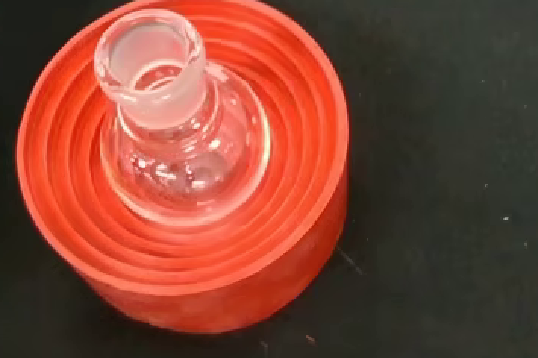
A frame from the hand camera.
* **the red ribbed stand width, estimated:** 0.102 meters
